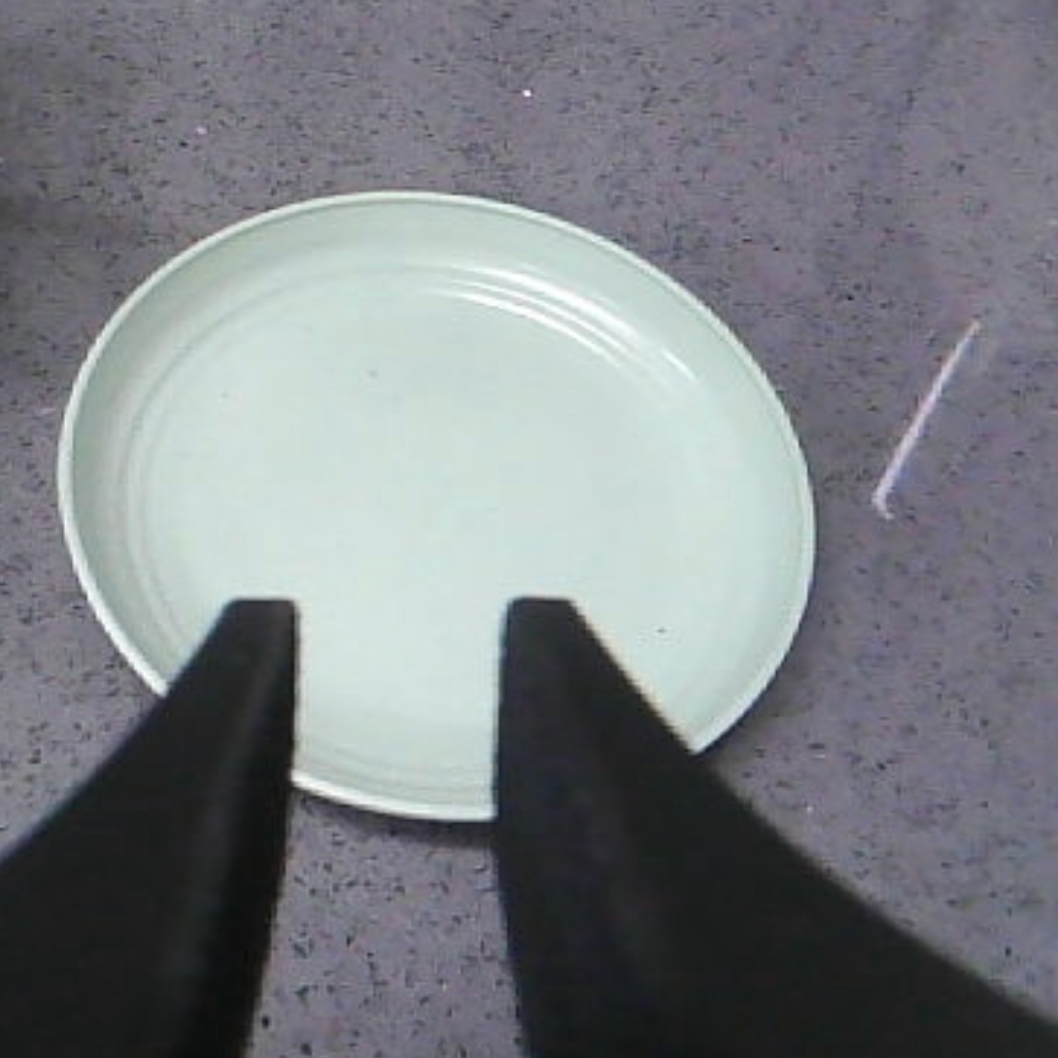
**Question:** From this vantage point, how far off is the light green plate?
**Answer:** 0.413 m

